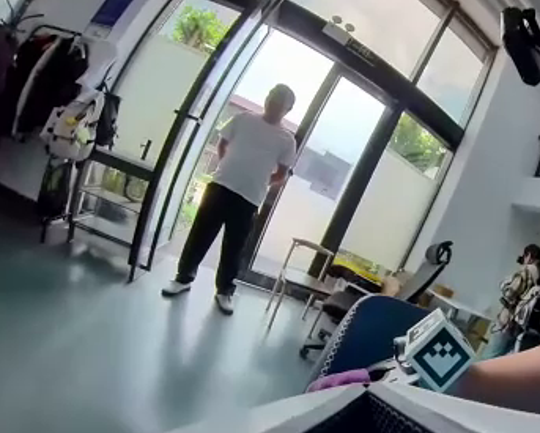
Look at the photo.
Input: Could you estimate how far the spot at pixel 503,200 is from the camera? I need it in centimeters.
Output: Around 214.3 cm.
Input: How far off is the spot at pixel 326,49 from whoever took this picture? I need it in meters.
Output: Around 2.243 m.
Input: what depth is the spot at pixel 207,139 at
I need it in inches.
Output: Around 92.5 in.
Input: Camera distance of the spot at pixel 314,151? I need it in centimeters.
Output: Around 238.4 cm.
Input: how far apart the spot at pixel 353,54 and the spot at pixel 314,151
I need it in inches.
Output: Around 44.3 in.
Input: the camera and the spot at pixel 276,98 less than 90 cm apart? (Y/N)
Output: N.
